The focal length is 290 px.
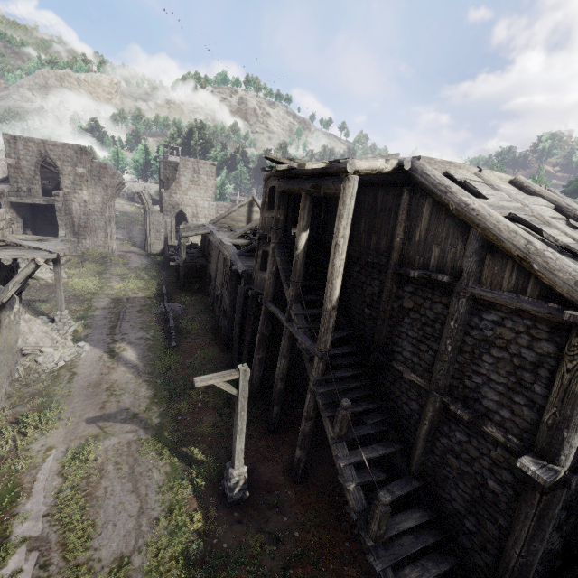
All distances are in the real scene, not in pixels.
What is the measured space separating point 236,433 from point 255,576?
11.4ft

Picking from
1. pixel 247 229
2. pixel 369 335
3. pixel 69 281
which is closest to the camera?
pixel 369 335

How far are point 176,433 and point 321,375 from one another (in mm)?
6722

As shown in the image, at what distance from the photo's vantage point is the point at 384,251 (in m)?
9.55

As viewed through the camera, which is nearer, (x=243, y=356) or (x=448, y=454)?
(x=448, y=454)

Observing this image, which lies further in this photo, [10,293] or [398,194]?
[10,293]

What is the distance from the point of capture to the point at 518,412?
19.9ft

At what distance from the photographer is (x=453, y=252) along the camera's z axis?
7410mm

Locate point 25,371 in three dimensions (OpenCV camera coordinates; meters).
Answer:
(-12.71, 3.99, 13.95)

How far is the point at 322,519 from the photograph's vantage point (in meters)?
9.07

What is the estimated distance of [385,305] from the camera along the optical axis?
934 centimetres

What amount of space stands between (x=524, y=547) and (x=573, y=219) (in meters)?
8.72

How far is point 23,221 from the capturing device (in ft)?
86.4

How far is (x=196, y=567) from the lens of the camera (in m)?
7.61

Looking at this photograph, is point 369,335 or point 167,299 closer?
point 369,335

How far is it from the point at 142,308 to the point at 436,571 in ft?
68.7

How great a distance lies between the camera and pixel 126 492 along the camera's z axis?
9.18 metres

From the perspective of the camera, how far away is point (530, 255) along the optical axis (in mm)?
5797

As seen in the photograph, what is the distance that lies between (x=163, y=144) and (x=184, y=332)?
7370 centimetres

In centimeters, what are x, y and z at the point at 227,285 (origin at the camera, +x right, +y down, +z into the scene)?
(-383, -20, 1791)

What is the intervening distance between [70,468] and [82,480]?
651 millimetres

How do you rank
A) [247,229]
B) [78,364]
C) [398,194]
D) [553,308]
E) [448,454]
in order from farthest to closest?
[247,229], [78,364], [398,194], [448,454], [553,308]

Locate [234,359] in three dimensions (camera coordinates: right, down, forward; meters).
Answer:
(-3.05, 3.95, 16.11)
